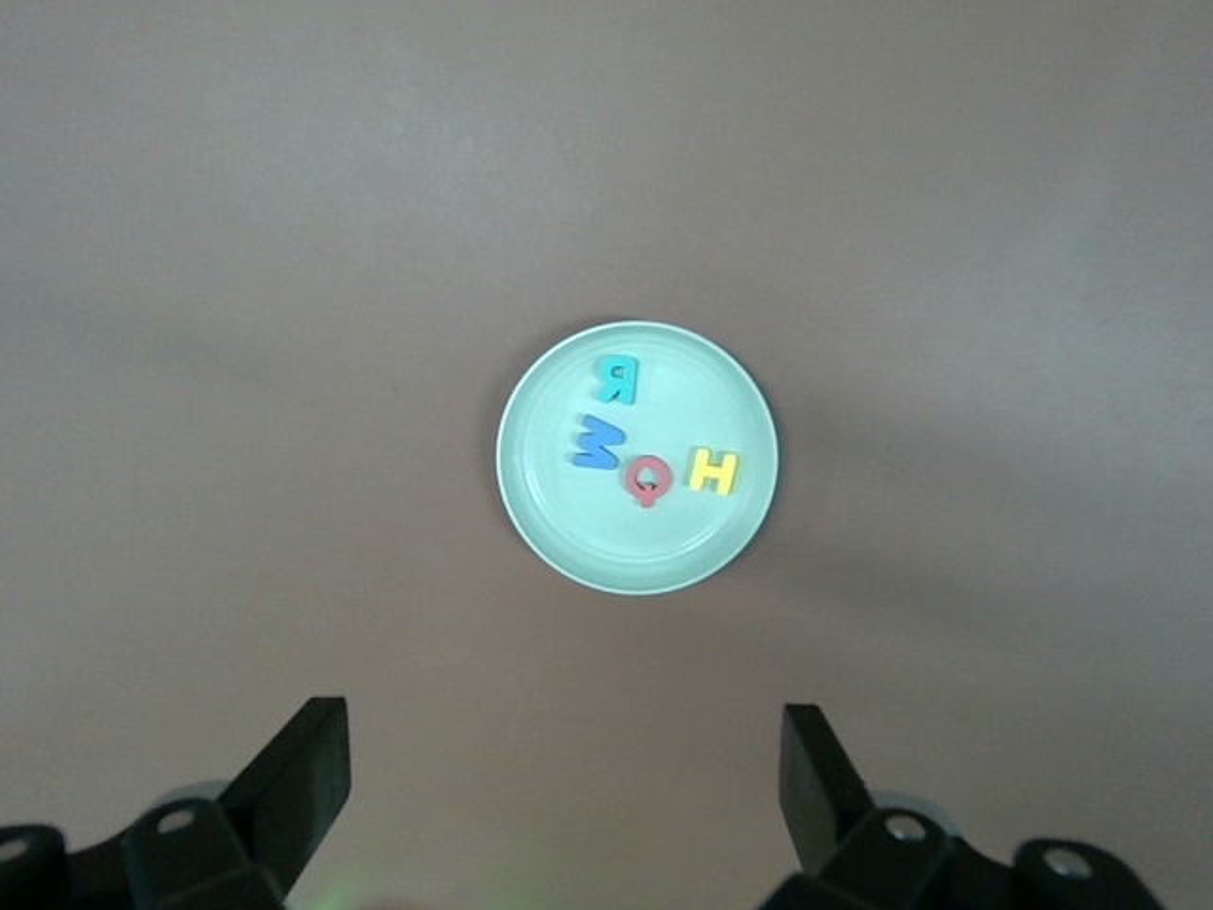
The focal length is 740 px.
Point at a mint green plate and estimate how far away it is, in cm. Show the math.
Pixel: (582, 516)
Edges: (497, 457), (776, 457)
Apparent span = 776 - 497 = 279 px
Actual span ~ 19.9 cm
Distance from the camera = focal length * actual span / apparent span = 740 * 19.9 / 279 = 52.8 cm
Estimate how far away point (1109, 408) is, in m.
0.53
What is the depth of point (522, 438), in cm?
54.0
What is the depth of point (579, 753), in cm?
61.3
